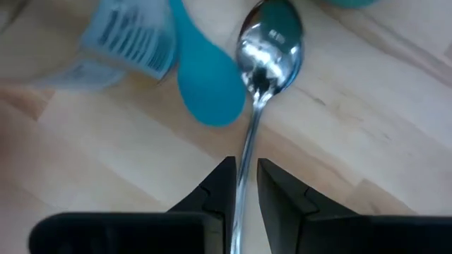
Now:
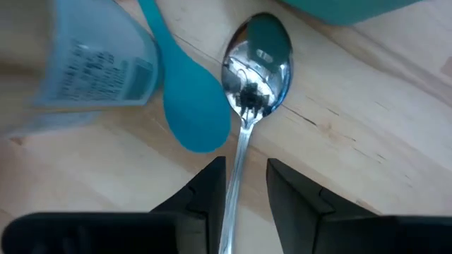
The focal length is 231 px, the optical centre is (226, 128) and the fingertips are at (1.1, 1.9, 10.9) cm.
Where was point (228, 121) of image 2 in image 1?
[240, 100]
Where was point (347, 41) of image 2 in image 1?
[357, 24]
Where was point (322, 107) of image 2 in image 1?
[331, 88]
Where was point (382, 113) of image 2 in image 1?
[387, 95]
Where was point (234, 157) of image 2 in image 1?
[245, 137]
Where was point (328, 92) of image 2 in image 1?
[338, 74]
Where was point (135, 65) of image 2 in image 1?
[158, 35]
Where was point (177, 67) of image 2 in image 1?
[193, 46]
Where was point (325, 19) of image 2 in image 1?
[336, 2]
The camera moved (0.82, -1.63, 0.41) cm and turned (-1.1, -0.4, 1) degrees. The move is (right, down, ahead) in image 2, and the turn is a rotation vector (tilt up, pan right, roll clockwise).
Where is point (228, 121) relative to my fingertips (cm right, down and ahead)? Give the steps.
Match in image 1: (240, 100)
Lens distortion: small
Without the rotation = (240, 100) rotated by (1.1, 0.4, -1) degrees = (241, 95)
Parallax in y = 95 - 121 = -26 px
Pixels from centre = 95 - 128 = -33 px
Depth = (focal length * move down - pixels from centre * move ahead) / parallax = (231 * (-1.63) - (-33) * 0.41) / (-26) = (-376.53 - (-13.53)) / (-26) = -363 / (-26) = 14.0 cm
Right of the camera = (x - centre x) * depth / focal length = (228 - 226) * 14.0 / 231 = 0.1 cm
Down from the camera = (y - centre y) * depth / focal length = (121 - 128) * 14.0 / 231 = -0.4 cm
Offset = (right, down, depth) - fingertips = (0.1, -0.4, 14.0) - (1.1, 1.9, 10.9) = (-1.0, -2.3, 3.1) cm
Is that point where the fingertips would close? no
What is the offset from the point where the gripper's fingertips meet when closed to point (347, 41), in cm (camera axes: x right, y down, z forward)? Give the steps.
Match in image 1: (357, 24)
Lens distortion: small
Without the rotation = (357, 24) rotated by (1.1, 0.4, -1) degrees = (358, 16)
Parallax in y = 16 - 41 = -25 px
Pixels from centre = 16 - 128 = -112 px
Depth = (focal length * move down - pixels from centre * move ahead) / parallax = (231 * (-1.63) - (-112) * 0.41) / (-25) = (-376.53 - (-45.92)) / (-25) = -330.61 / (-25) = 13.2 cm
Right of the camera = (x - centre x) * depth / focal length = (347 - 226) * 13.2 / 231 = 6.9 cm
Down from the camera = (y - centre y) * depth / focal length = (41 - 128) * 13.2 / 231 = -5.0 cm
Offset = (right, down, depth) - fingertips = (6.9, -5.0, 13.2) - (1.1, 1.9, 10.9) = (5.8, -6.9, 2.3) cm
Is that point where the fingertips would close? no
